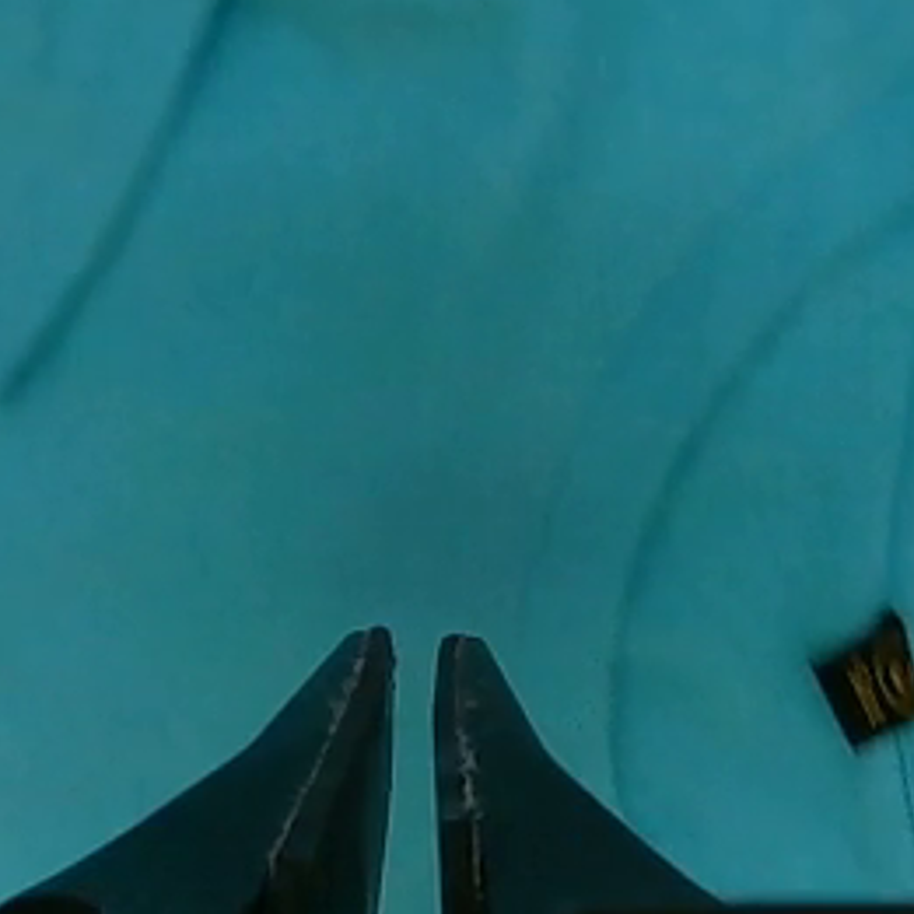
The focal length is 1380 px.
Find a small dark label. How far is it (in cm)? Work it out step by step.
Pixel: (870, 681)
Edges: (828, 702), (913, 660)
Size in pixels = sqrt((913 - 828)^2 + (702 - 660)^2) = 95 px
True size: about 1.5 cm
Distance from the camera = focal length * true size / size in pixels = 1380 * 1.5 / 95 = 21.8 cm
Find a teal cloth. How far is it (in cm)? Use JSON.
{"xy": [113, 197], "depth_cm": 21.8}
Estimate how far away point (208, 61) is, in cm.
21.5
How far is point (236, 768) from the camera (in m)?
0.106
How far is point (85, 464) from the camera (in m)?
0.229
